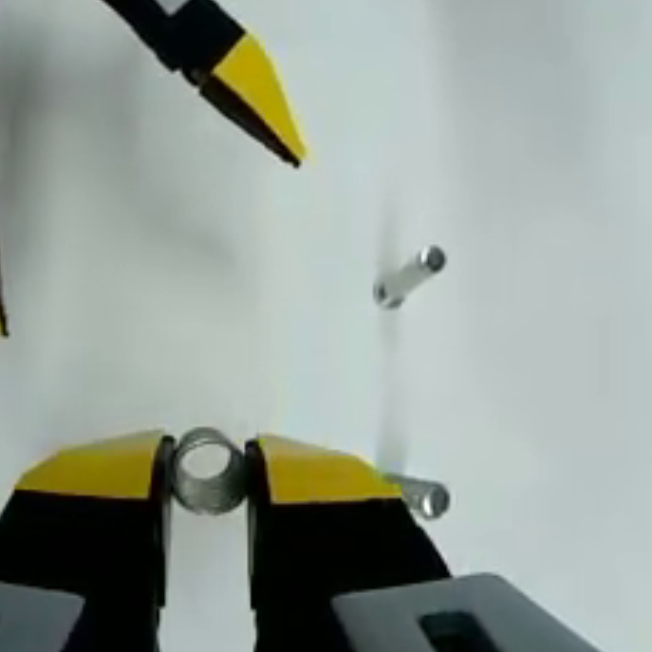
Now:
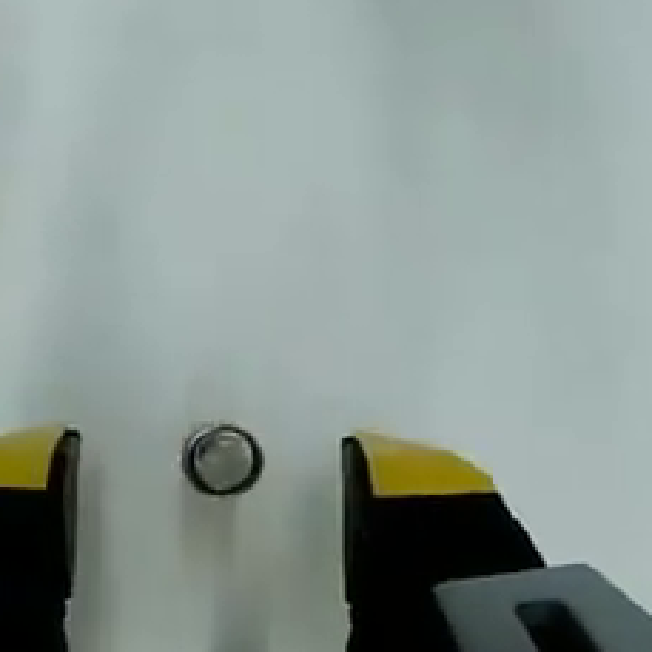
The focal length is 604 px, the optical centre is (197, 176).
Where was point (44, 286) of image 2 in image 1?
[262, 212]
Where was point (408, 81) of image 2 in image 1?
[466, 97]
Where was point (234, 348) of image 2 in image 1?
[375, 250]
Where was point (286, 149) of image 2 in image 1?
[397, 136]
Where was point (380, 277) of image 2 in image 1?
[453, 213]
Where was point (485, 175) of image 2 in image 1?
[512, 157]
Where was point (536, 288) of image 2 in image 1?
[542, 226]
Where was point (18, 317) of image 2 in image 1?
[247, 231]
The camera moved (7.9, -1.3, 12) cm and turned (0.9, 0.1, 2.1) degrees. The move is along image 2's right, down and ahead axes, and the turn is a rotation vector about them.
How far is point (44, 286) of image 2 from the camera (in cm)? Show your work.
In image 1: (262, 212)
Lens distortion: small
Without the rotation = (262, 212) rotated by (-0.9, -0.1, -2.1) degrees = (262, 219)
Shift in x = 262 - 44 = 218 px
Pixels from centre = 262 - 197 = 65 px
Depth = (focal length × move right - pixels from centre × move ahead) / shift = (604 × 7.9 - 65 × 12) / 218 = (4771.6 - 780) / 218 = 3991.6 / 218 = 18.3 cm
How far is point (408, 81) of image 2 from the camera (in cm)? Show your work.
In image 1: (466, 97)
Lens distortion: too large to triangulate
Estimated depth ≈ 21.3 cm
